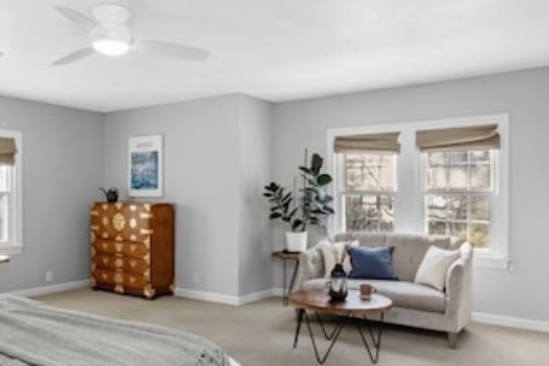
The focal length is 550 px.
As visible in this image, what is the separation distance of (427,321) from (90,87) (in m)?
4.04

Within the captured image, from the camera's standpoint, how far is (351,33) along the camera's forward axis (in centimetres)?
409

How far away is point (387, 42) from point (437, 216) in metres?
2.30

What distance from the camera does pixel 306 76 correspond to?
5510 millimetres

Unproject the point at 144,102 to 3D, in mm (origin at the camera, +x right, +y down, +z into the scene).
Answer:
(-1643, -1001, 6715)

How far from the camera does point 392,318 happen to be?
16.5 ft

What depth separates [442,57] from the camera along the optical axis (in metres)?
4.93

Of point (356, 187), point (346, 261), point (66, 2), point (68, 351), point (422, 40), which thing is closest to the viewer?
point (68, 351)

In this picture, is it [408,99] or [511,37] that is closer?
[511,37]

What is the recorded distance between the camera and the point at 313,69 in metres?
5.21

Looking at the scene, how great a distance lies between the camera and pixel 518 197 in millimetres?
5523

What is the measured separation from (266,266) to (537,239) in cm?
293

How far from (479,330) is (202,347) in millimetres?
3902

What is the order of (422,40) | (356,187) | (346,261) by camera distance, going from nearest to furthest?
(422,40)
(346,261)
(356,187)

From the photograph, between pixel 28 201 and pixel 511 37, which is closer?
pixel 511 37

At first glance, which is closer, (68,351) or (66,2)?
(68,351)

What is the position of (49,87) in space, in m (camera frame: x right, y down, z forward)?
(-2.42, -1.03, 5.65)

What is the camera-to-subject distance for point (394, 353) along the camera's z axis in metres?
4.51

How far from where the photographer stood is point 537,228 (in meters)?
5.43

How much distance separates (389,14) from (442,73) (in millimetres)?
2033

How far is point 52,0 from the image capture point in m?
3.17

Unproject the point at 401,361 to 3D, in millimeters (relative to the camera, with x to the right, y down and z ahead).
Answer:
(947, 1365, 4284)

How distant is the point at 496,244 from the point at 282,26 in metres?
3.24
